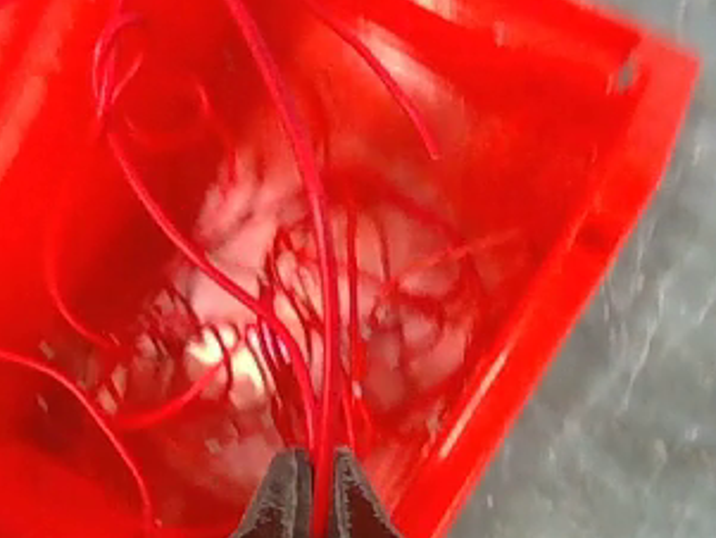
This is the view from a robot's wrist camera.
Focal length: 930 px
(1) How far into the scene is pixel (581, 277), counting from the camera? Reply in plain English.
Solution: The camera sees pixel (581, 277) at a depth of 170 millimetres.
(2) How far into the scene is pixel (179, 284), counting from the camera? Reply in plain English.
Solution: The camera sees pixel (179, 284) at a depth of 253 millimetres.
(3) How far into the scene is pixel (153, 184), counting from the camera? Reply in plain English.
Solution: The camera sees pixel (153, 184) at a depth of 237 millimetres.
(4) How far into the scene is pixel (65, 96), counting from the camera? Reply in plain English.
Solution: The camera sees pixel (65, 96) at a depth of 193 millimetres.
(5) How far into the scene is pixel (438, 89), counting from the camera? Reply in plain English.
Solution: The camera sees pixel (438, 89) at a depth of 247 millimetres.
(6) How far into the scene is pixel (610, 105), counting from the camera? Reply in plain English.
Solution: The camera sees pixel (610, 105) at a depth of 205 millimetres.
